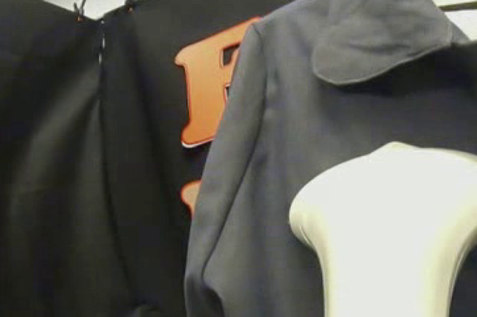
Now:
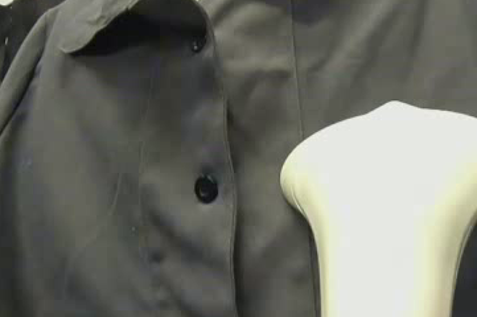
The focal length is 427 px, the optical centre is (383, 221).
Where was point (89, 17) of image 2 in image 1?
[358, 42]
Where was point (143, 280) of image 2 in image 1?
out of view
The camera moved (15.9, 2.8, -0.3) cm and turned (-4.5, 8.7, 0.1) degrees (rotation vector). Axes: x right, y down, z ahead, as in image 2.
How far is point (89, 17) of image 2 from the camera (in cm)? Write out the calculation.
In image 1: (358, 42)
Lens distortion: too large to triangulate
Depth by eye ~ 21.0 cm
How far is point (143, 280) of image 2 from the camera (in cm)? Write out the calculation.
In image 1: out of view, so can't triangulate
Depth by eye ~ 20.9 cm
